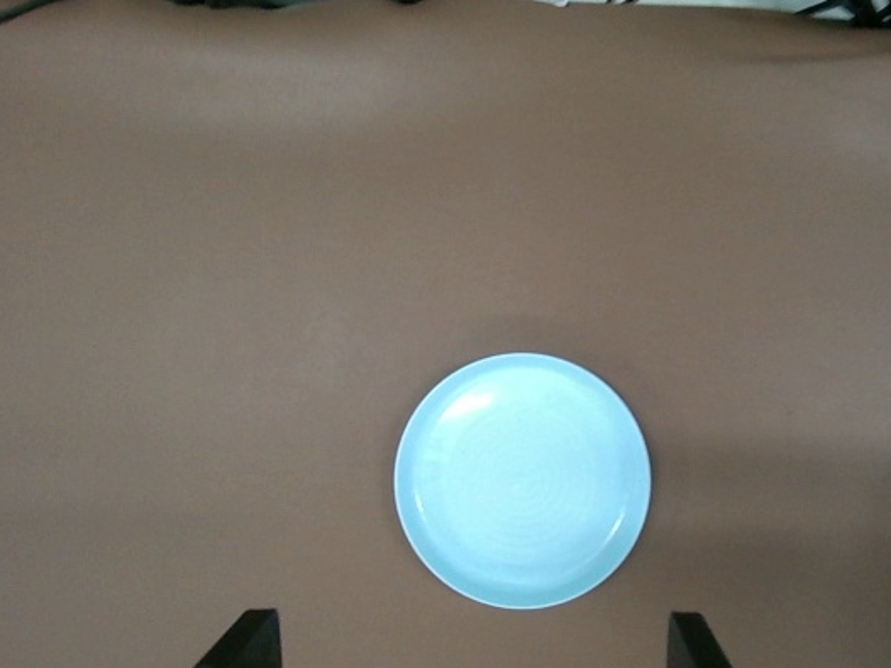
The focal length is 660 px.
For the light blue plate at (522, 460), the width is 186 mm.
